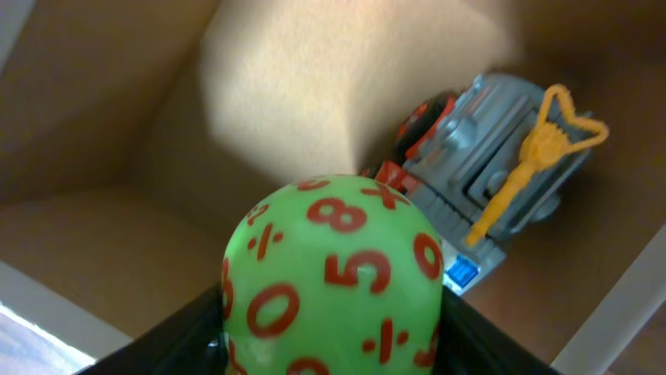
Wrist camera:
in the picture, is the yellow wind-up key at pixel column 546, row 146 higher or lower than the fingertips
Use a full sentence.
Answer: The yellow wind-up key at pixel column 546, row 146 is higher in the picture.
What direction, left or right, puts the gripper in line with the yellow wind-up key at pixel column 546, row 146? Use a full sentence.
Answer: Relative to the end effector, the yellow wind-up key at pixel column 546, row 146 falls on the right.
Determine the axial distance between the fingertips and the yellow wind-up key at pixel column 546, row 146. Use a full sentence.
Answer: The fingertips would draw even with the yellow wind-up key at pixel column 546, row 146 after a forward move of 3.0 cm.
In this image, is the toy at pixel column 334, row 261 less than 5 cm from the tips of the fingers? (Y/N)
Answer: Y
